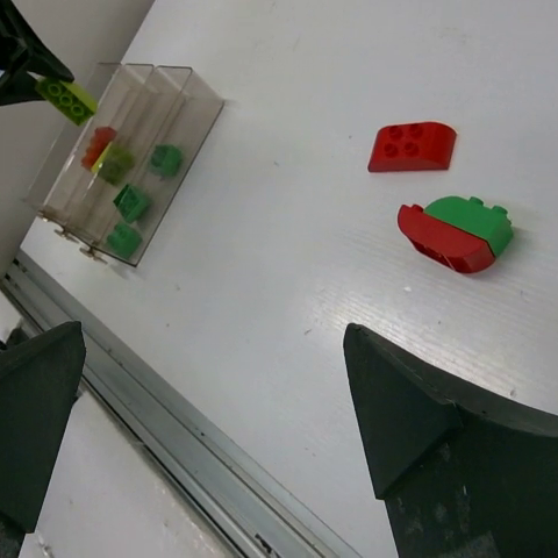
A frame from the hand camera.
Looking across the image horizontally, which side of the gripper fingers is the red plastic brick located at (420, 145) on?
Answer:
right
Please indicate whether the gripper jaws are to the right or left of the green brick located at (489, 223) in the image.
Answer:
left
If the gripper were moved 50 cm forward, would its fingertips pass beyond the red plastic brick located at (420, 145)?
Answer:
Yes.
